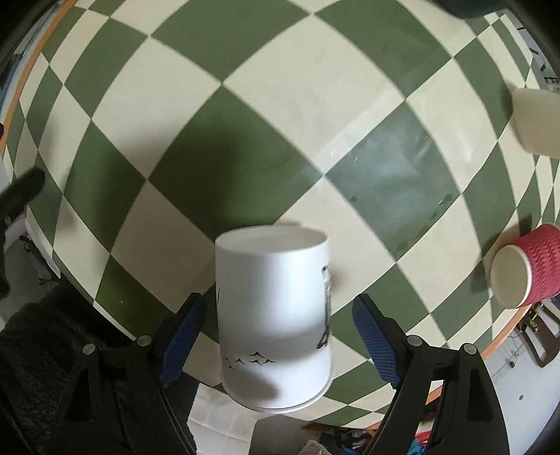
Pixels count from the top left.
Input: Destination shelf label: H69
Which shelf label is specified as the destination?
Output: H69
Input: Can you tell how far pixel (391,182) is from the camera?
Output: 12.8cm.
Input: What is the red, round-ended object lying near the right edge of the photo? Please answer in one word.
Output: Cup
Input: What distance separates pixel (342,112) from the camera?
Output: 11.2cm.
Input: Estimate how far from the lens the white paper cup at pixel (275,315) is.
Output: 9.2cm.
Input: Does pixel (431,303) or pixel (370,249) sit farther from the camera?
Output: Pixel (431,303).
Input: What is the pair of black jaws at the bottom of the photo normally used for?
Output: Gripping and lifting objects
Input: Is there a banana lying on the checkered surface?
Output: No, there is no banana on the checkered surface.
